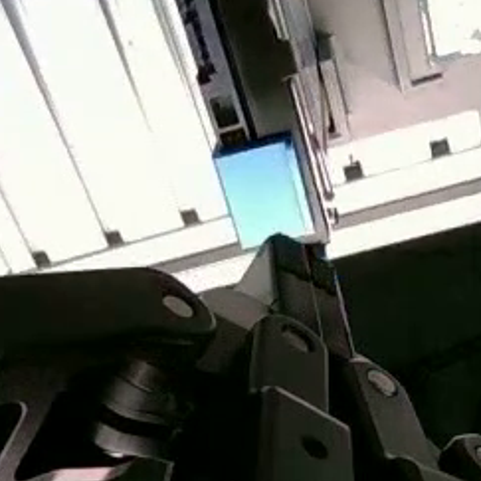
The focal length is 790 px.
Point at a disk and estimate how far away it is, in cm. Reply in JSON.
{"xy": [262, 192], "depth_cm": 20.1}
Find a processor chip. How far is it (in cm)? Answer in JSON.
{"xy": [470, 2], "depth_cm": 30.0}
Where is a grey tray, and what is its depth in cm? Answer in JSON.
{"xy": [400, 101], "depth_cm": 33.4}
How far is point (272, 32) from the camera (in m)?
0.182
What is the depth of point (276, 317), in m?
0.125
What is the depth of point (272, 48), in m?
0.184
